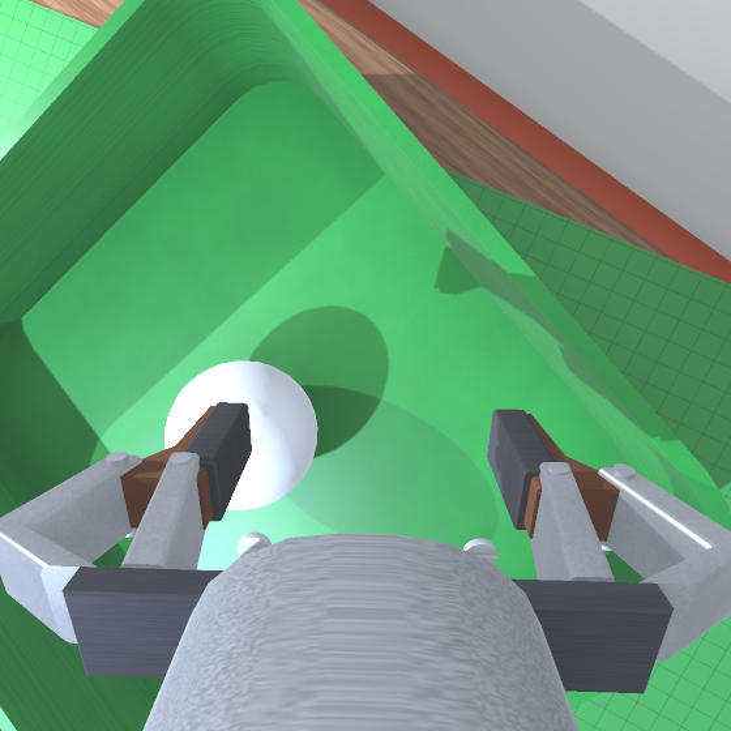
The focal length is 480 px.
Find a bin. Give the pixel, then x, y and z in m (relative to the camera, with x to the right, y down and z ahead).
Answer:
[289,264], at (-0.038, -0.050, 0.238)

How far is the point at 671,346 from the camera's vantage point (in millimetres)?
211

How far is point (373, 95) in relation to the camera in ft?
0.513

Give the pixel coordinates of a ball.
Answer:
(270,422)

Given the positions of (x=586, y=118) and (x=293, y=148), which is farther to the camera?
(x=586, y=118)

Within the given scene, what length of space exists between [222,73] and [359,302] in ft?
0.396

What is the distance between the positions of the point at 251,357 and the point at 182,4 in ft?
0.477

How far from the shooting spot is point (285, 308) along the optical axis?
0.239 m

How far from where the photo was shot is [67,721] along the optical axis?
0.206 meters

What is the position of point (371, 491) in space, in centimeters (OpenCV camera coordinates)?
(0.3, 6.1, 23.4)

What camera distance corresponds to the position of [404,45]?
925mm

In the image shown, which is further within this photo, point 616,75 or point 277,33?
point 616,75

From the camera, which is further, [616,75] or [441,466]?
[616,75]

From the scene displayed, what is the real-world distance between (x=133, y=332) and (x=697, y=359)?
0.891 feet

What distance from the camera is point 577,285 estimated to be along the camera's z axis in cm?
21.7

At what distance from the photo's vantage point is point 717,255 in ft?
2.759

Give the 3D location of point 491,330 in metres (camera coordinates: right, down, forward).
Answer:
(0.058, -0.016, 0.221)

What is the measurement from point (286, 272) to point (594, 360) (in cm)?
14.9

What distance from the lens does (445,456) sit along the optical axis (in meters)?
0.227
